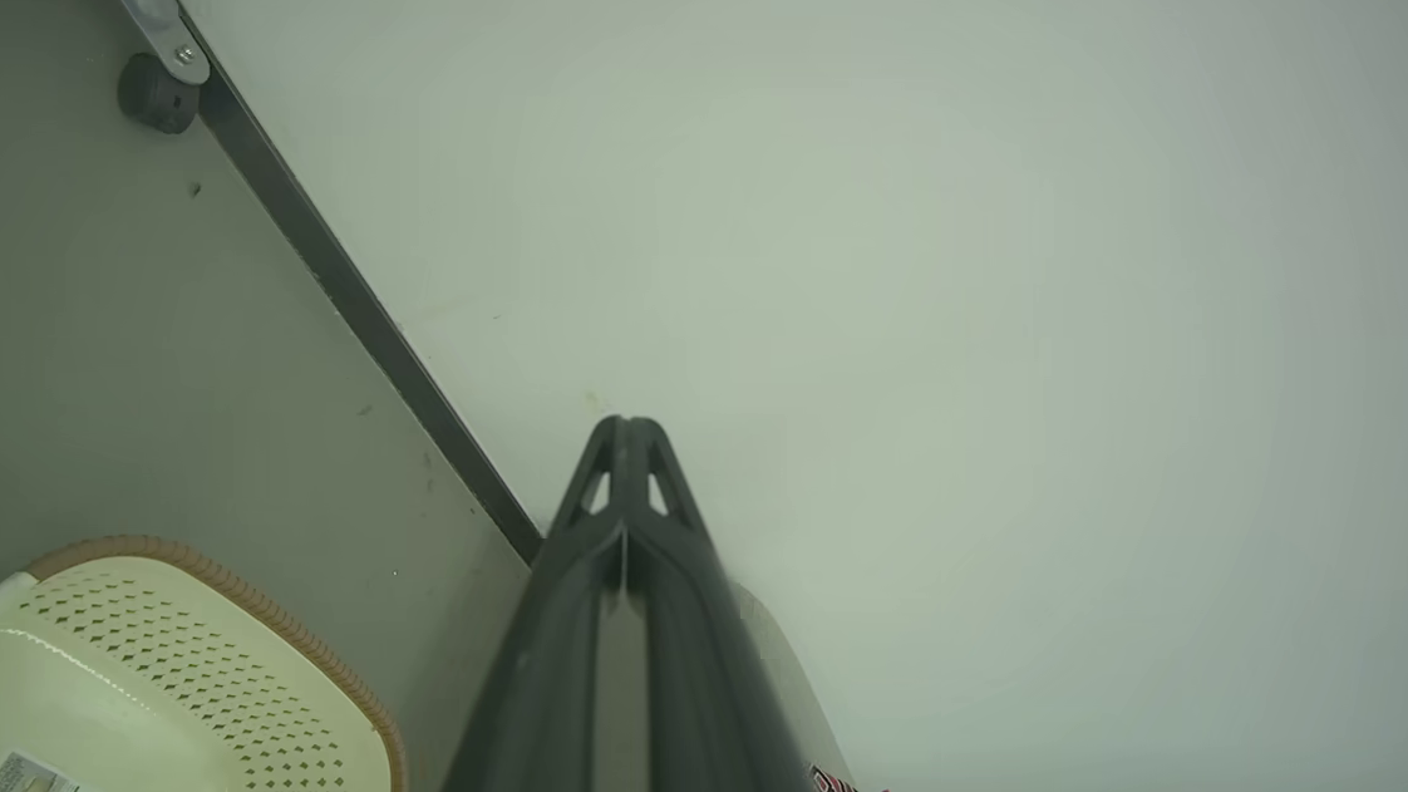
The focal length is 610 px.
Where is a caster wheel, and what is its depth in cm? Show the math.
Position in the image: (153, 94)
Opposite edges: (120, 76), (195, 113)
Apparent size = √((195 - 120)² + (113 - 76)²) = 84 px
True size ≈ 6.4 cm
Distance from the camera = focal length · true size / apparent size = 610 · 6.4 / 84 = 46.5 cm
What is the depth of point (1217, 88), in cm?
42.9
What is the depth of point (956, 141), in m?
0.49
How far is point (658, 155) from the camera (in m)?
0.52
